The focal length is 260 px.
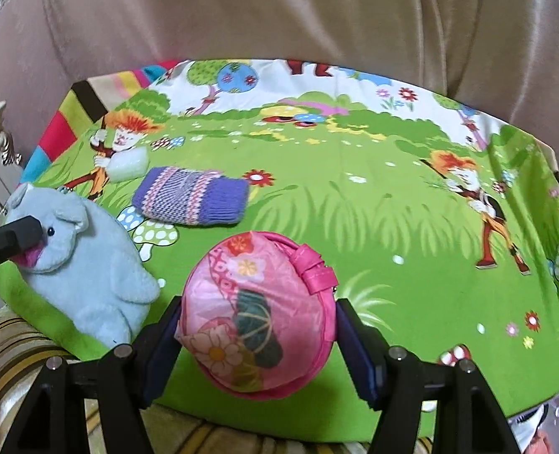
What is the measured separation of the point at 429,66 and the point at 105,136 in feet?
2.213

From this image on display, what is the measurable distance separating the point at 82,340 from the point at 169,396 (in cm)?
10.3

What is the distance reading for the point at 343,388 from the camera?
0.160m

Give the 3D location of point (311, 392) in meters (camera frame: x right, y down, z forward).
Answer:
(0.025, 0.120, 0.159)

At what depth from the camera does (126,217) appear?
0.270 metres

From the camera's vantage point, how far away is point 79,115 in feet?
1.033

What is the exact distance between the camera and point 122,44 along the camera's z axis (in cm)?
40.8

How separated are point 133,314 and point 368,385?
137 mm

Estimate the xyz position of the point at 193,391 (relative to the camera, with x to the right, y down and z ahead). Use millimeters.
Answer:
(-62, 124, 156)

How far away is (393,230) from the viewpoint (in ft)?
0.857

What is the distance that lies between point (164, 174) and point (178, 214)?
6.1cm

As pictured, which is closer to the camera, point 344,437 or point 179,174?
point 344,437

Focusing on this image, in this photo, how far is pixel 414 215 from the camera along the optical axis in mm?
277

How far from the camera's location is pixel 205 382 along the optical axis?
0.529ft

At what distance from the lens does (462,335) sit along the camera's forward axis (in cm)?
17.9

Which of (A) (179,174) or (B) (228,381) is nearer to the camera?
(B) (228,381)

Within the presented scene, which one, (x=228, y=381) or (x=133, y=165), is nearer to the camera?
(x=228, y=381)

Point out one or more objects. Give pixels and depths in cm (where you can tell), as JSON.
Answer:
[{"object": "round pink flowered pouch", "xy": [253, 310], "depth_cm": 9.5}, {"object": "purple knitted sleeve", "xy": [192, 195], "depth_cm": 25.3}, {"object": "white sponge block", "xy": [128, 165], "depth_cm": 30.5}, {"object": "striped yellow cushion", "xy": [216, 452]}]
